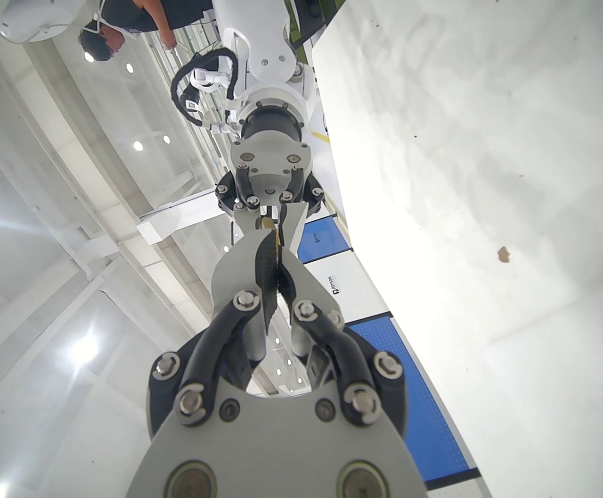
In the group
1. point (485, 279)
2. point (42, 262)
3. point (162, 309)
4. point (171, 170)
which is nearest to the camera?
point (485, 279)

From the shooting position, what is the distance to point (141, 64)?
13.615ft

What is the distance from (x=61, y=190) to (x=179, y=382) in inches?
172.40

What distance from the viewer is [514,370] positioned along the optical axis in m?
0.184

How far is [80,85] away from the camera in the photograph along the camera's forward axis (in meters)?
3.210

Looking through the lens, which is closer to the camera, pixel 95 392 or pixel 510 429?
pixel 510 429

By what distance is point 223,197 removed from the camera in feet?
0.594

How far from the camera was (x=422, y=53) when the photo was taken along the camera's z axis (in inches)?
7.23

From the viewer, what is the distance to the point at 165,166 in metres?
4.715

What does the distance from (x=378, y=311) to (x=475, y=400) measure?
2.707 m

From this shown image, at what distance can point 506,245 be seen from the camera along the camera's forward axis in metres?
0.164

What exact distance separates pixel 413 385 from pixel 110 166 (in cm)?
502.6

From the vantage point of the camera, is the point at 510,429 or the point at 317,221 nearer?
the point at 510,429

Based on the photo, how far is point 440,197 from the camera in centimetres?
23.1

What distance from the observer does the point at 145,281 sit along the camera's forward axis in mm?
3747

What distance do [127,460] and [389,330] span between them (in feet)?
12.658

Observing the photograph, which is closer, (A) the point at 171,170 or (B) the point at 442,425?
(B) the point at 442,425

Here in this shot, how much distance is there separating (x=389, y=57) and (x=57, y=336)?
379.1 cm

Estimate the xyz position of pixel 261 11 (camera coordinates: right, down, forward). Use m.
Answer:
(-0.027, -0.267, 0.232)

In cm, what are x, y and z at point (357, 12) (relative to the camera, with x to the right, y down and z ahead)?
(9.1, -30.1, 26.0)

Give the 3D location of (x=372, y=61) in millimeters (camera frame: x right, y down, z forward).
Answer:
(111, -242, 272)

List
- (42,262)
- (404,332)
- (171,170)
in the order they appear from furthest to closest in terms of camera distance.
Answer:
(171,170) > (42,262) > (404,332)

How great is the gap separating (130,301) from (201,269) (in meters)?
1.701
